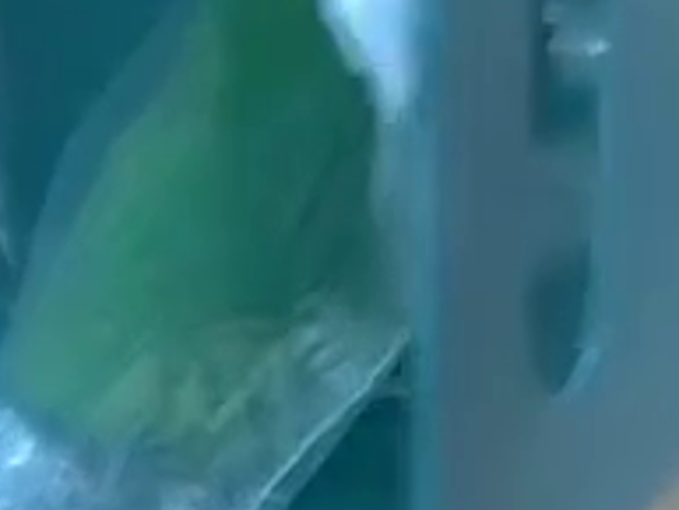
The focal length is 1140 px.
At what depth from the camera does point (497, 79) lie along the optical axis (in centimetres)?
11.4

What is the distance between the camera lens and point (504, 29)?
0.114 meters

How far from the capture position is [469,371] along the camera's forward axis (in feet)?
0.384

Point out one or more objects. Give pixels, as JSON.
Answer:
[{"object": "clear bag", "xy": [174, 399]}]

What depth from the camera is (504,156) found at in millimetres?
117
